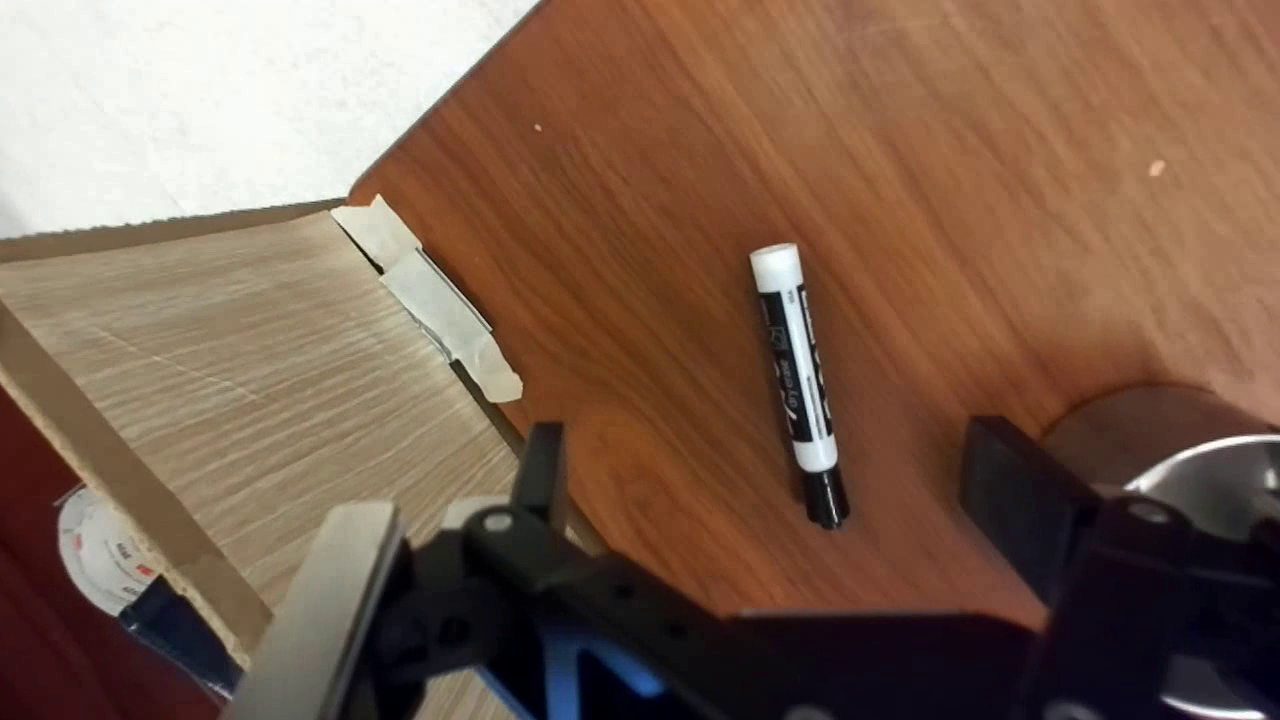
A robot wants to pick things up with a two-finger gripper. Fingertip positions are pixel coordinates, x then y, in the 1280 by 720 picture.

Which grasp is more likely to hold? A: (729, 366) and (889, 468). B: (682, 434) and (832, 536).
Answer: A

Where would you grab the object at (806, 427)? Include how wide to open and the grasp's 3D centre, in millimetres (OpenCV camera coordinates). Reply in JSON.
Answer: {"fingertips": [[757, 394], [851, 377]], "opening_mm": 39, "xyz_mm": [69, 10, 309]}

